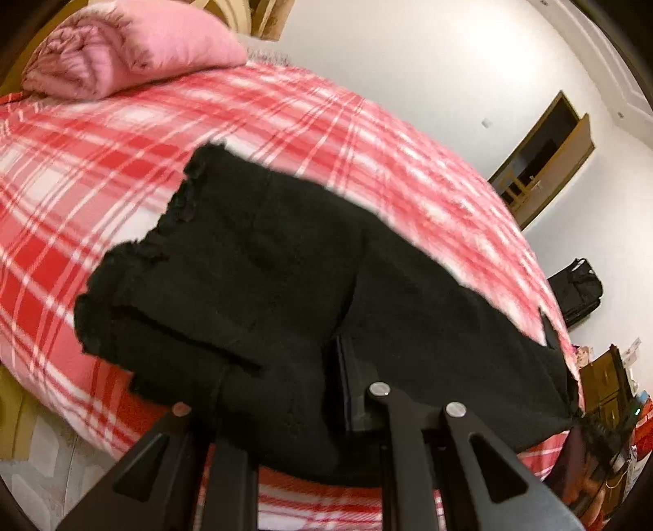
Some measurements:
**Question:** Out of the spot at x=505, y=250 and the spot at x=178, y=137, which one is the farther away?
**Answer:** It would be the spot at x=505, y=250.

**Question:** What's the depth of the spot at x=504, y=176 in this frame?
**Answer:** About 1.903 meters.

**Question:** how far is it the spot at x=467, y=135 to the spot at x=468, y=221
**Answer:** It comes to 2.064 meters.

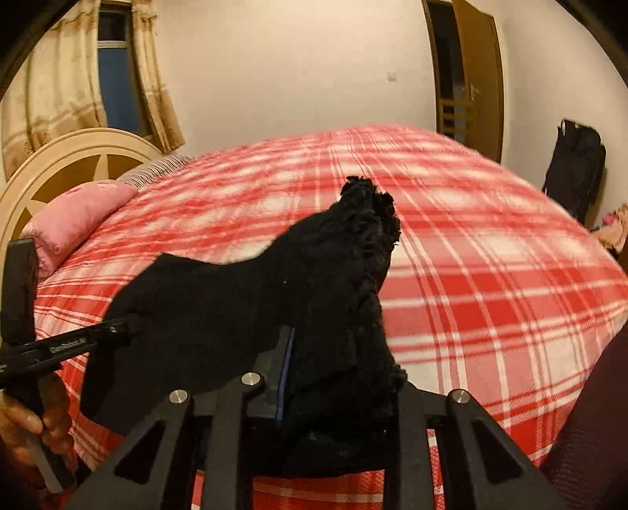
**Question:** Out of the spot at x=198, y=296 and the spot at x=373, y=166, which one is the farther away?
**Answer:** It would be the spot at x=373, y=166.

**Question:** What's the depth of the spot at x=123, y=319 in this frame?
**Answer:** About 0.194 meters.

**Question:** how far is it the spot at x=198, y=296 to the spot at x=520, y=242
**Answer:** It comes to 0.434 meters.

